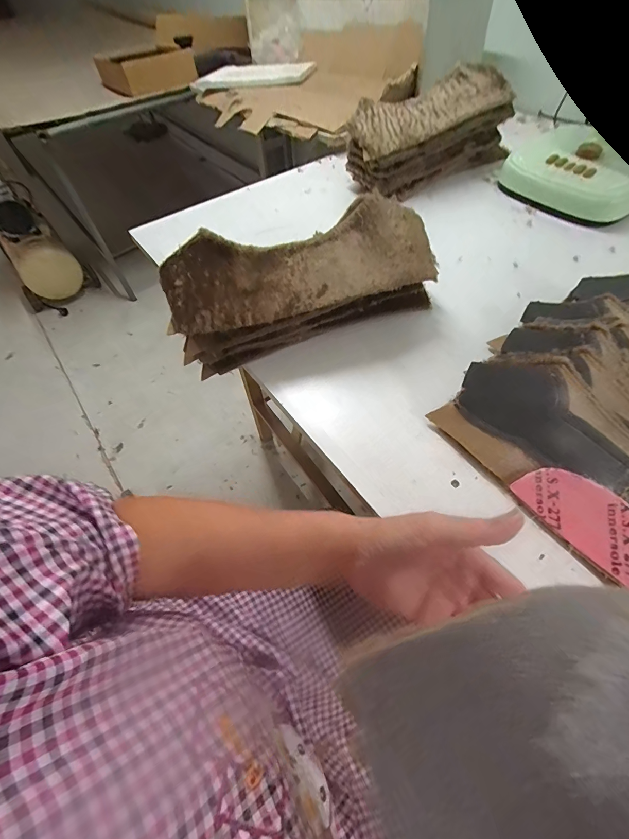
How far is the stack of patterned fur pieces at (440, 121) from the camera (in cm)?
74.1
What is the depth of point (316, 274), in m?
0.432
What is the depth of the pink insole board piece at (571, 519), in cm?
33.7
